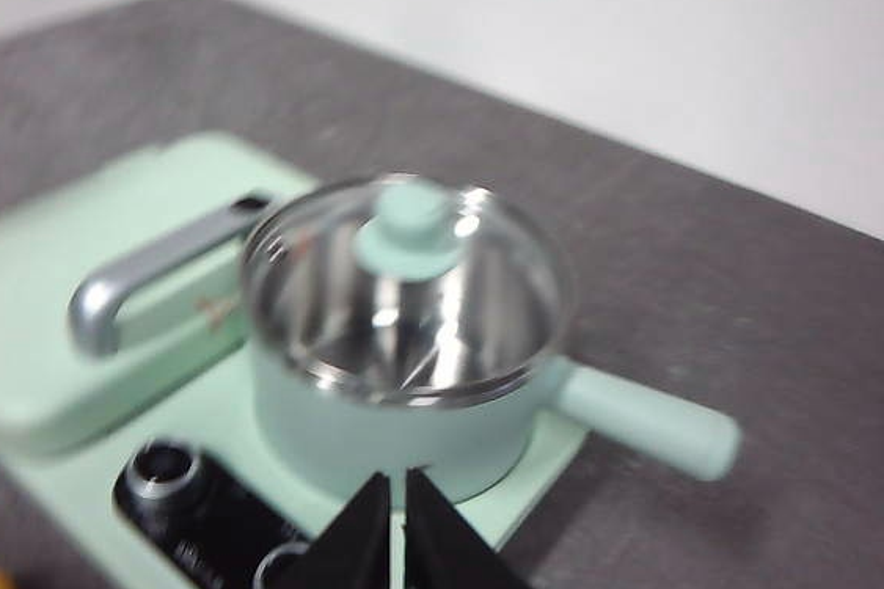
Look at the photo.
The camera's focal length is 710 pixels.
Which of the handle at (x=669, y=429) or the lid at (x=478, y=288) could be slid left, as the camera sees it, without getting any closer to the other?
Answer:
the lid
If I put my fingers on the left side of the handle, from the camera's view, are they between the handle and the lid?
Answer:
yes
